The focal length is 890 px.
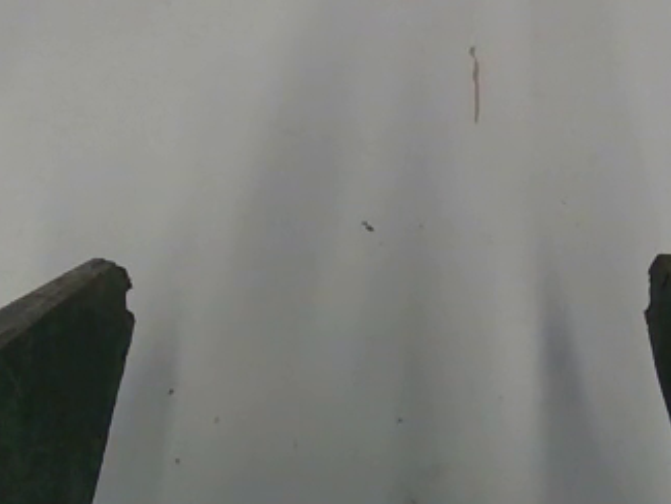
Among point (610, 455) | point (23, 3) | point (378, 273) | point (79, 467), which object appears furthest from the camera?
point (23, 3)

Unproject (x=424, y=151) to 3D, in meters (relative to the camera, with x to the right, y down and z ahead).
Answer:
(0.025, -0.028, 0.241)

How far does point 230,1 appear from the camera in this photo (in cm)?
27.2

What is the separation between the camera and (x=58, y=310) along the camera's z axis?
0.121 metres

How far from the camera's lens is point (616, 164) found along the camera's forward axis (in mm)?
232

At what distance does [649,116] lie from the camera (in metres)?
0.236

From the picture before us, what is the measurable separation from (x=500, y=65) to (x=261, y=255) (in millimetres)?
87

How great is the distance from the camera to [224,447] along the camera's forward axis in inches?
8.52

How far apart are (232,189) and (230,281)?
0.027 m

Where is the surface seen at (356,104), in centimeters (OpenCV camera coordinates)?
(0.6, -4.2, 25.1)

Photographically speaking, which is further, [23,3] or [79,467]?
[23,3]

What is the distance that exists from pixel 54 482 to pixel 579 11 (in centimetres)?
19.8

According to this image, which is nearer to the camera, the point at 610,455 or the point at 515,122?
the point at 610,455

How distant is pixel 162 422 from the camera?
221 mm

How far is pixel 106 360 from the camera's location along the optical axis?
5.60 inches

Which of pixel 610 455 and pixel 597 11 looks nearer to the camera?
pixel 610 455

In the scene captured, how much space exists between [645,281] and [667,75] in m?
0.063

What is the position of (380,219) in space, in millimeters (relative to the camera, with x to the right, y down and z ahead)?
(12, -9, 235)

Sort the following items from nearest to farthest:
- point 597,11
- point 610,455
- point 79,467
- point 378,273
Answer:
point 79,467, point 610,455, point 378,273, point 597,11

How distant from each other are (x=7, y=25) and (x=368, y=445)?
17.4 cm

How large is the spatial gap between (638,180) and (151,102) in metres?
0.139

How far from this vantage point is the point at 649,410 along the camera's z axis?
8.10 inches

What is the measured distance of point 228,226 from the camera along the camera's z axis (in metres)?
0.240
